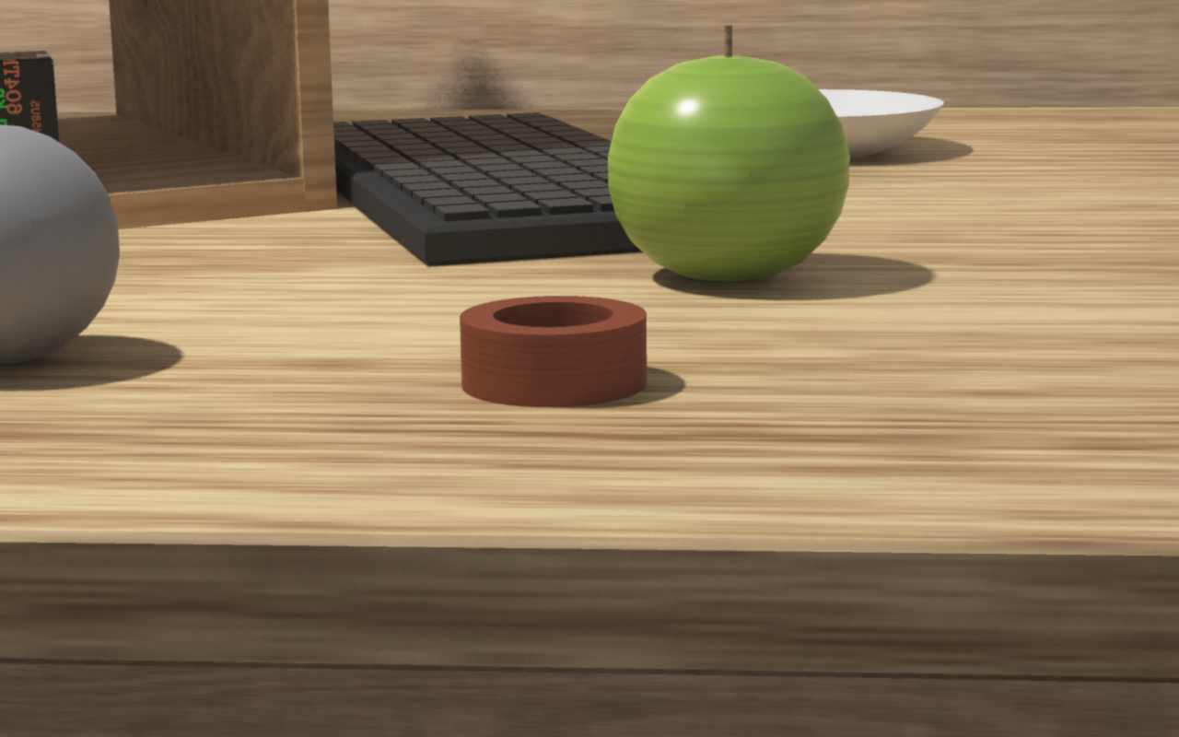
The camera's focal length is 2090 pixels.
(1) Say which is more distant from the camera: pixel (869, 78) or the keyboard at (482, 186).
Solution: Given pixel (869, 78) and the keyboard at (482, 186), the farther one from the lens is pixel (869, 78).
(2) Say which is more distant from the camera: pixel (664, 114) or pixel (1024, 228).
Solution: Given pixel (664, 114) and pixel (1024, 228), the farther one from the lens is pixel (1024, 228).
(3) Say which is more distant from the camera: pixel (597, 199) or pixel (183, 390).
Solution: Given pixel (597, 199) and pixel (183, 390), the farther one from the lens is pixel (597, 199).
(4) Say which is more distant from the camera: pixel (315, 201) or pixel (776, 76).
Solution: Given pixel (315, 201) and pixel (776, 76), the farther one from the lens is pixel (315, 201).
